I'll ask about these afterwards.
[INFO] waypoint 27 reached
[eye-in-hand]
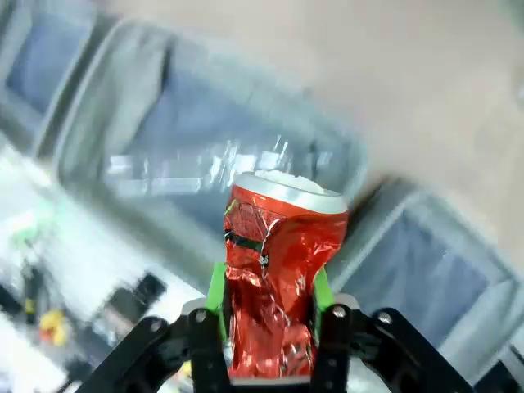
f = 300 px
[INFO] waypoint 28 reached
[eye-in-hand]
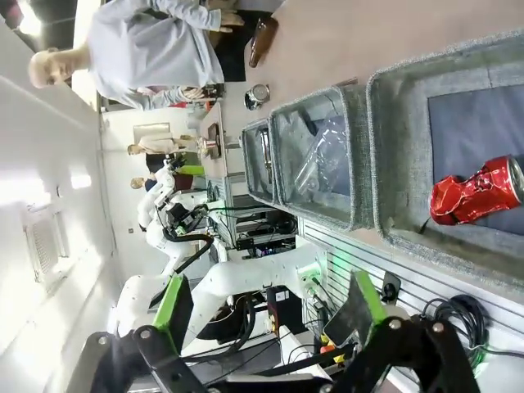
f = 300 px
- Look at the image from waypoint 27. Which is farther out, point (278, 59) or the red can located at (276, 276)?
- point (278, 59)
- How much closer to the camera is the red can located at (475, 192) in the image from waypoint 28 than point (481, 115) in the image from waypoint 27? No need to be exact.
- 5cm
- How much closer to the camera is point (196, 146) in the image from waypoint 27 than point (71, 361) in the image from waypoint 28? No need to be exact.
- 179cm
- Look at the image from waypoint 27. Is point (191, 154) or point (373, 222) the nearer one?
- point (373, 222)
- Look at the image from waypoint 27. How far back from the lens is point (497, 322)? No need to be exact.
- around 30cm
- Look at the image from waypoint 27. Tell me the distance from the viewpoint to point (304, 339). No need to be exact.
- around 12cm
